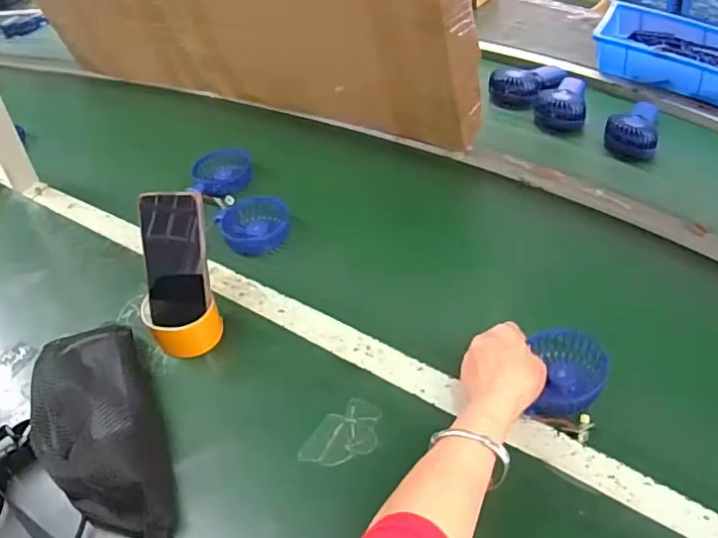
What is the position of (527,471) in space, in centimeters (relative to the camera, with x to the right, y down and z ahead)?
(15.3, 17.5, 50.5)

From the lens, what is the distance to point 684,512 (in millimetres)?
449

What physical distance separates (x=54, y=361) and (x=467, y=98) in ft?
1.974

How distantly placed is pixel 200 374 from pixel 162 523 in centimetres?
18.8

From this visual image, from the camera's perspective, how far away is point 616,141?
85.6 cm

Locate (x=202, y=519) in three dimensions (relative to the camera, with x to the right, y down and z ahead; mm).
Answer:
(-139, 225, 503)

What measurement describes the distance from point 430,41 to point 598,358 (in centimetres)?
42.4

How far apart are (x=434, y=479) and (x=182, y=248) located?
0.370 m

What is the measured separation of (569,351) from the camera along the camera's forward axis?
563 millimetres

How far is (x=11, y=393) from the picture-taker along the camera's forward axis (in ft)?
2.058

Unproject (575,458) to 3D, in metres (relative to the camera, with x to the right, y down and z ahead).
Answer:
(0.198, 0.163, 0.504)

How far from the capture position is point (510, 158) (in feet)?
2.830

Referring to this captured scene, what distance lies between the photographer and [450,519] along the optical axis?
1.180 ft

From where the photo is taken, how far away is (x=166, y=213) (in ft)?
2.053

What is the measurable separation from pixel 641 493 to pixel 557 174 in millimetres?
479

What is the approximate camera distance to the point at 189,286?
62.1cm

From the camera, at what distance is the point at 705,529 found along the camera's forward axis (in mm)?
435

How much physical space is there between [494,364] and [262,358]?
250 millimetres
